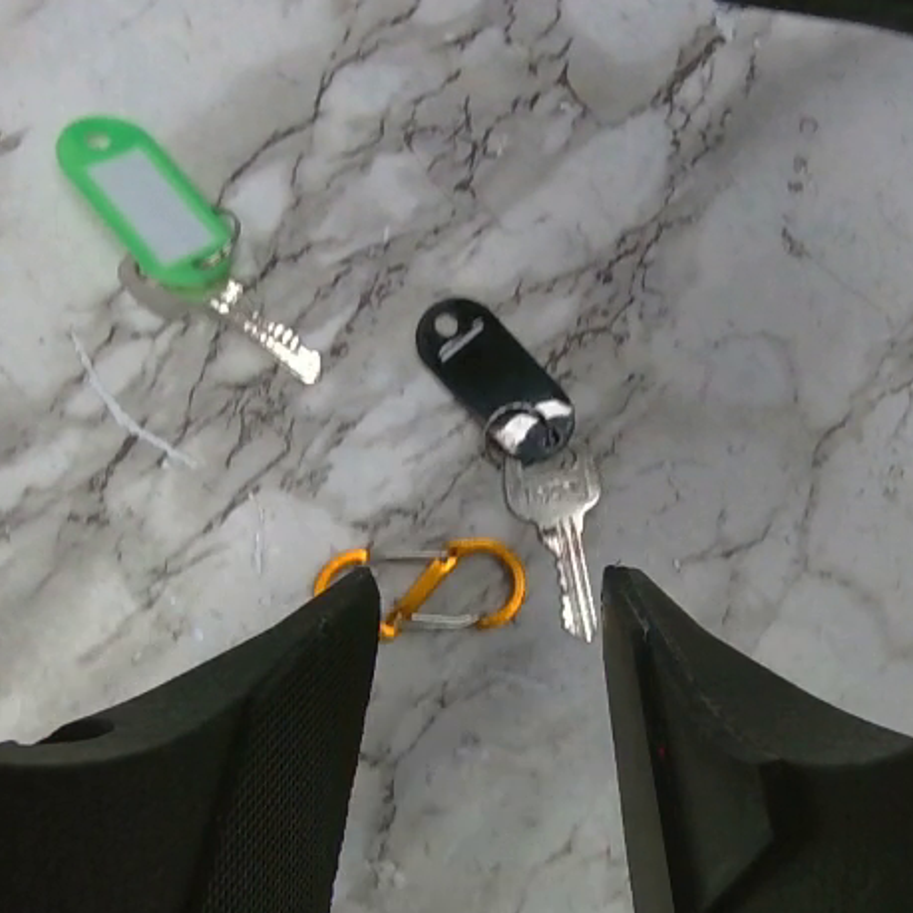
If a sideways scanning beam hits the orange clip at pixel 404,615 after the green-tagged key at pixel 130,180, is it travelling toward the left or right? right
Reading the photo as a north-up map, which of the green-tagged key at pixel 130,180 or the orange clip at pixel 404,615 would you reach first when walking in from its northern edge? the green-tagged key
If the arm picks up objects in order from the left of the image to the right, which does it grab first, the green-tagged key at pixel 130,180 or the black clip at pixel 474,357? the green-tagged key
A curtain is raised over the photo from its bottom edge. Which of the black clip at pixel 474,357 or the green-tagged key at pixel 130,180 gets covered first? the black clip
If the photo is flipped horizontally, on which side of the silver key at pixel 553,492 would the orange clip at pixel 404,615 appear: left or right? right
